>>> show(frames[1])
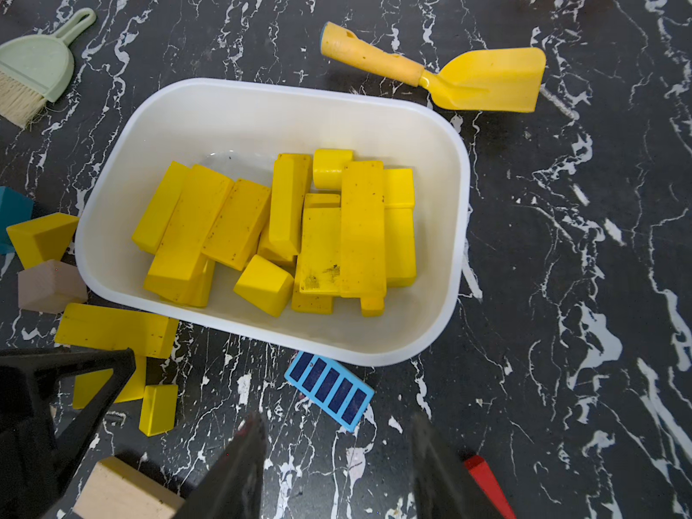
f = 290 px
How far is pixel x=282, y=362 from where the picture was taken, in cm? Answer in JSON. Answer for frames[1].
{"estimate_cm": 21.7}
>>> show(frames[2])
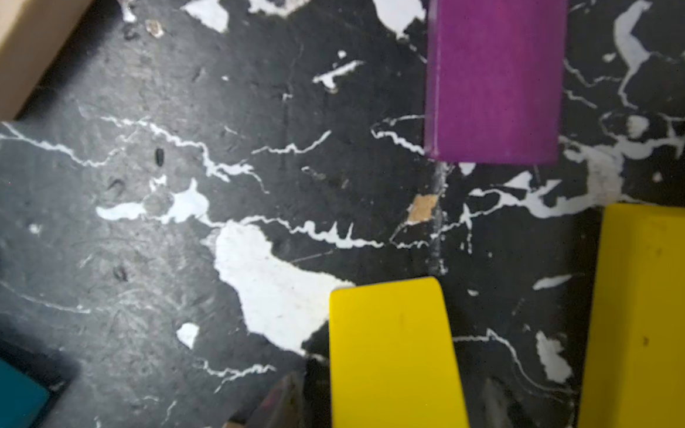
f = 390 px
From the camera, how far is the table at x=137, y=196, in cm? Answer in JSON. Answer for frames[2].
{"estimate_cm": 10.2}
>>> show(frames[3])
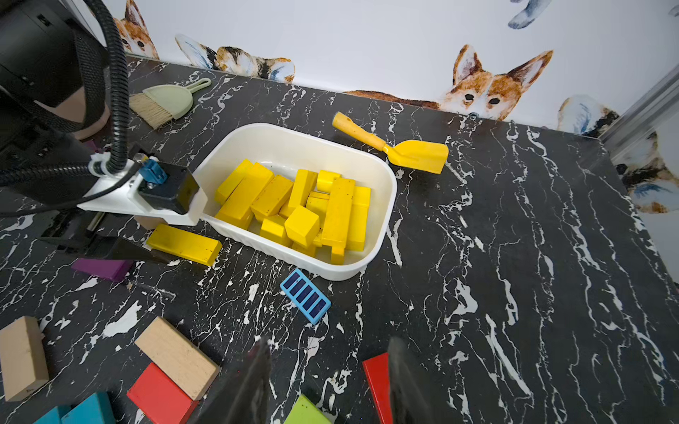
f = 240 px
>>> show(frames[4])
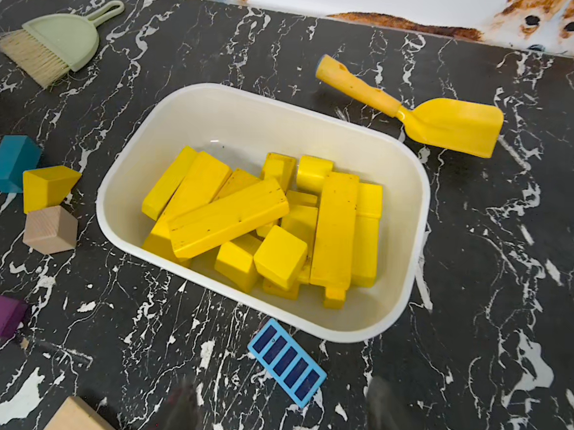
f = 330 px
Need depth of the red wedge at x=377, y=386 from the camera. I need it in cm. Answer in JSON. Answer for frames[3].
{"estimate_cm": 23.0}
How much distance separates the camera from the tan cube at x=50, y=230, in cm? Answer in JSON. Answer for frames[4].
{"estimate_cm": 28.2}
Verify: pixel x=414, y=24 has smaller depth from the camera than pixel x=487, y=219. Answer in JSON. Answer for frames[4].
{"estimate": false}
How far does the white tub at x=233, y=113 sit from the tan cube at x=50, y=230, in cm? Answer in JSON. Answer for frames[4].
{"estimate_cm": 18.7}
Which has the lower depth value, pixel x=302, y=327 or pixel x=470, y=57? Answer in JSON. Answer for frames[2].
{"estimate": "pixel x=470, y=57"}
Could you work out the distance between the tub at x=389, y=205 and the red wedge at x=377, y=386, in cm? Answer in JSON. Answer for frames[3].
{"estimate_cm": 17.2}
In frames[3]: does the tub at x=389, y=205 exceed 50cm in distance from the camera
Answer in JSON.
{"estimate": false}
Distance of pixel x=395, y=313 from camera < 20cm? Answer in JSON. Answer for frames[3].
{"estimate": false}
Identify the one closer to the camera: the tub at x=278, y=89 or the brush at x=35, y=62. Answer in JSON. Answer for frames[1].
{"estimate": "tub"}
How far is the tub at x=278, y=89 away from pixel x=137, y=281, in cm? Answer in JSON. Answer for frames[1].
{"estimate_cm": 16.2}
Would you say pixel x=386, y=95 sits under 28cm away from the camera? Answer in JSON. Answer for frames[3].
{"estimate": false}
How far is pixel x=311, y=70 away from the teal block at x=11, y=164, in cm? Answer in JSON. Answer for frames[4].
{"estimate_cm": 33.3}
